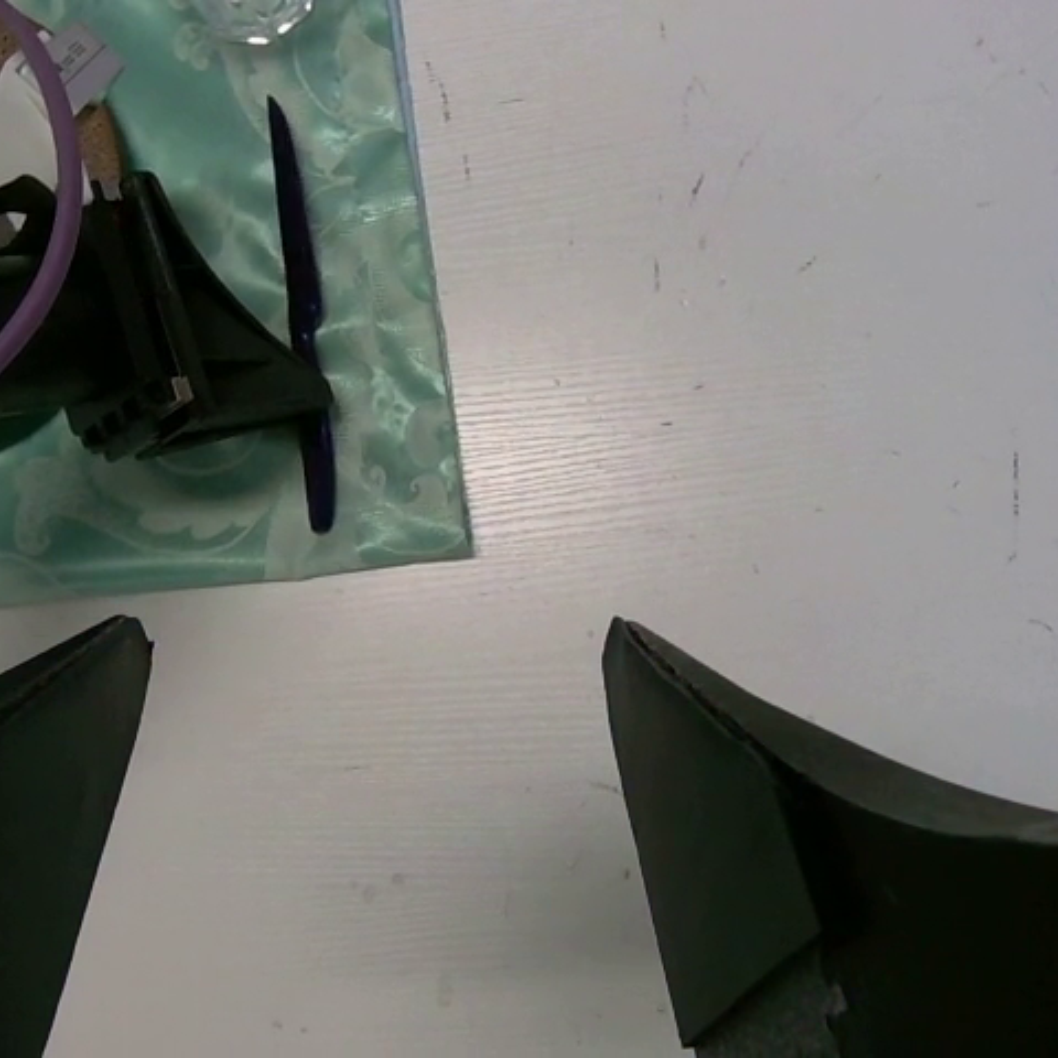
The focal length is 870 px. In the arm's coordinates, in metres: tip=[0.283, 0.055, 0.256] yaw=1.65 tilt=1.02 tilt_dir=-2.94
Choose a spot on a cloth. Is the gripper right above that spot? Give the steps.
Cloth: pixel (40, 519)
Going straight down, the gripper lands at: (506, 646)
Error right in the image ≈ -0.230 m
Error up in the image ≈ 0.060 m
Image right, in the arm's axes = (cos(yaw), sin(yaw)) = (cos(1.65), sin(1.65)) = (-0.079, 0.997)
Image up, in the arm's axes = (-sin(yaw), cos(yaw)) = (-0.997, -0.079)
Move = error right × image right + error up × image up = -0.230 × (-0.079, 0.997) + 0.060 × (-0.997, -0.079) = (-0.042, -0.234) m
Goal = tip + move = (0.283, 0.055) + (-0.042, -0.234) = (0.241, -0.179) m
Length of the move = √((-0.042)² + (-0.234)²) = 0.238 m
Lined up (within 0.02 m)? 0.238 ≥ 0.02, so no
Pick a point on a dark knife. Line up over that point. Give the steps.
Dark knife: pixel (300, 258)
Going straight down, the gripper lands at: (506, 646)
Error right in the image ≈ -0.096 m
Error up in the image ≈ 0.184 m
Image right, in the arm's axes = (cos(yaw), sin(yaw)) = (cos(1.65), sin(1.65)) = (-0.079, 0.997)
Image up, in the arm's axes = (-sin(yaw), cos(yaw)) = (-0.997, -0.079)
Move = error right × image right + error up × image up = -0.096 × (-0.079, 0.997) + 0.184 × (-0.997, -0.079) = (-0.176, -0.110) m
Goal = tip + move = (0.283, 0.055) + (-0.176, -0.110) = (0.107, -0.055) m
Length of the move = √((-0.176)² + (-0.110)²) = 0.208 m
Lined up before moving (within 0.02 m)? 0.208 ≥ 0.02, so no
